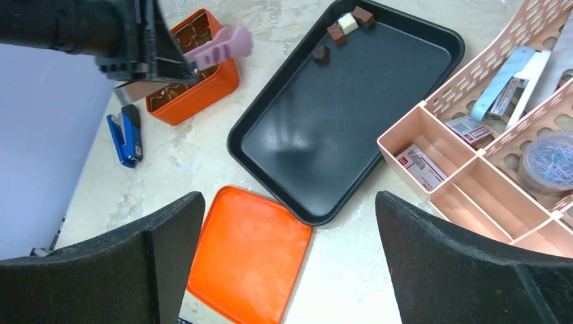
Q: Which is the more faraway one, the spot at <26, 225> or the spot at <362, 53>?
A: The spot at <26, 225>.
Q: i need the depth for the spot at <129, 194>
A: Roughly 61.5 cm.
Q: How far is it from the spot at <36, 69> over to the spot at <535, 15>?
A: Roughly 90.0 cm.
Q: What's the depth to the spot at <219, 302>?
A: Roughly 45.8 cm.
Q: Work out how far the spot at <362, 53> is from the spot at <219, 302>.
A: Roughly 46.0 cm.
Q: Please tell me the depth of the spot at <299, 213> as seen from the camera.
A: Roughly 42.8 cm.
Q: distance from the spot at <299, 213> to the spot at <129, 194>?
A: Roughly 40.1 cm.
